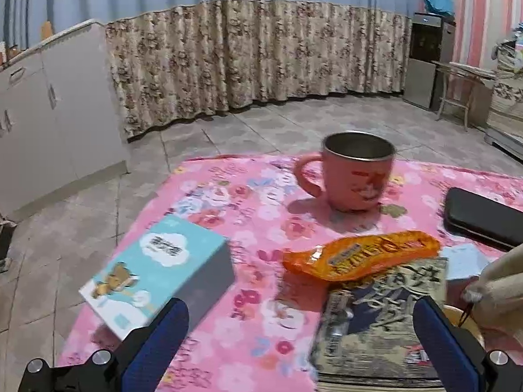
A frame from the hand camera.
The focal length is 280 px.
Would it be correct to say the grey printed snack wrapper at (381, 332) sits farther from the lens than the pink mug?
no

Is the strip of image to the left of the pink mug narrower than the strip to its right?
no

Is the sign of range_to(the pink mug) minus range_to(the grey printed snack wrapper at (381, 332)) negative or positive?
positive

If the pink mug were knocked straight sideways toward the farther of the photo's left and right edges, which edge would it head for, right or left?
left

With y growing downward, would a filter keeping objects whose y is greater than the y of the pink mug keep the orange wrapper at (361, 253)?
yes

